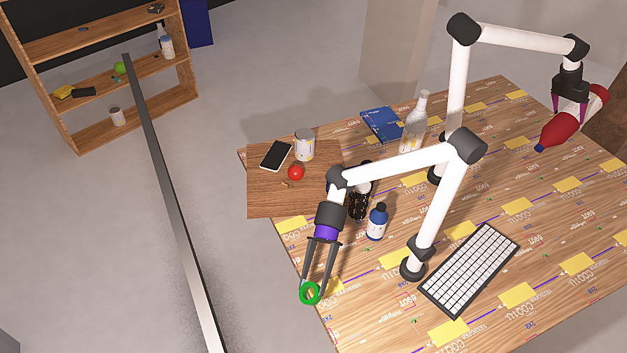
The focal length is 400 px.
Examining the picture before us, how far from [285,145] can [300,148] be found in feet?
0.38

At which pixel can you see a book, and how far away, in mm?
[383, 124], 1649 mm

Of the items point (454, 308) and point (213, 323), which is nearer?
point (213, 323)

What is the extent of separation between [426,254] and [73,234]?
1.84m

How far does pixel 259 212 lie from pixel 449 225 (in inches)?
24.86

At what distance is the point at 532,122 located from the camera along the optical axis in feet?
5.62

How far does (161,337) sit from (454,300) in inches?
49.90

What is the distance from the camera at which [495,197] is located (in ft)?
4.64

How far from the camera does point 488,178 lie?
1.48m

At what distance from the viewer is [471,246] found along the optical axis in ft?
4.11

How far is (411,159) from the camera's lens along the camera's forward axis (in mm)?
887

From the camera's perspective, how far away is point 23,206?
219.4 centimetres

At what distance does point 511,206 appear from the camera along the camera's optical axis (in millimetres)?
1391

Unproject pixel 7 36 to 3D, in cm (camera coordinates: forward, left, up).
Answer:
(199.0, 151.9, 69.6)

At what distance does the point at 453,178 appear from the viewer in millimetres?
880

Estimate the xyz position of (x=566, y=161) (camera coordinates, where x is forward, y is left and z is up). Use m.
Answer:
(1.555, -0.981, 0.058)

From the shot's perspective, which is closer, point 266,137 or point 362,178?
point 362,178

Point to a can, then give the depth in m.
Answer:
(304, 144), 1.434 m

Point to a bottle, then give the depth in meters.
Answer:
(415, 125), 1.379 meters
